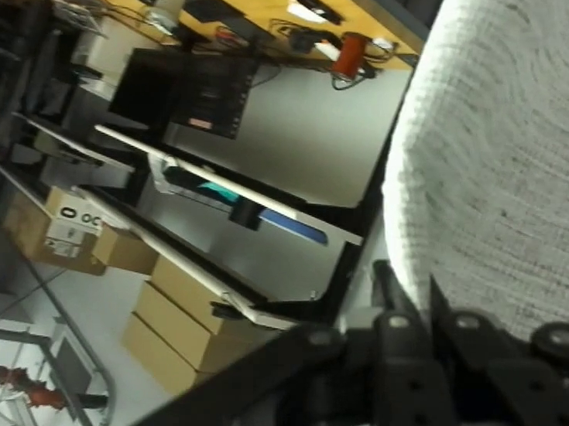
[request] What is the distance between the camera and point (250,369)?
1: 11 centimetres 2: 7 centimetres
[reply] 1
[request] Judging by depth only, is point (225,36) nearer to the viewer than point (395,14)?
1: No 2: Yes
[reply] 1
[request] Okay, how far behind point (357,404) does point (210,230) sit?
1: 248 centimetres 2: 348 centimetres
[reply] 1
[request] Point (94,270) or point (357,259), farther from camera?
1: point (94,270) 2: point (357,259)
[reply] 1
